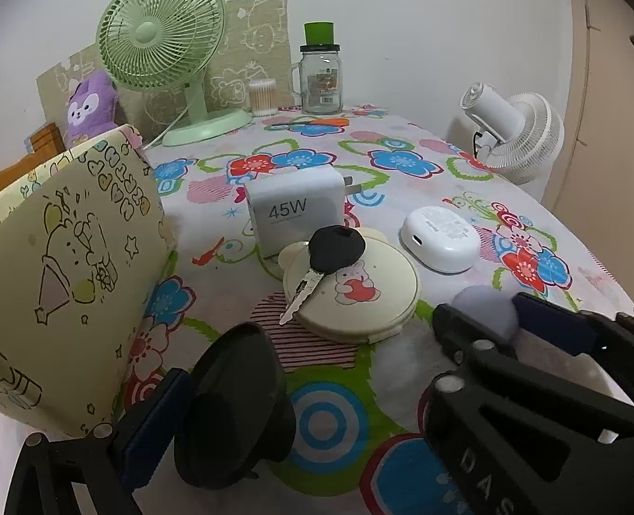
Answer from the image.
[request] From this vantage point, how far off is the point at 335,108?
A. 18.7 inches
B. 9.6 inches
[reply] A
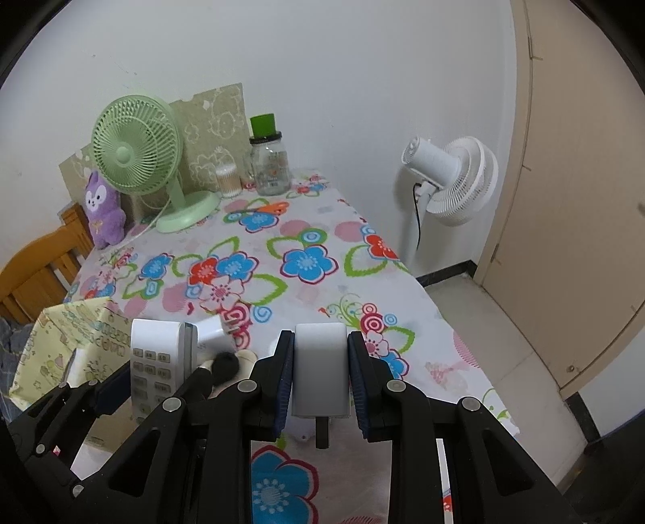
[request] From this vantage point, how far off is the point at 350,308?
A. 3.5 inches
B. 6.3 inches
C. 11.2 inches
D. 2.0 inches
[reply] C
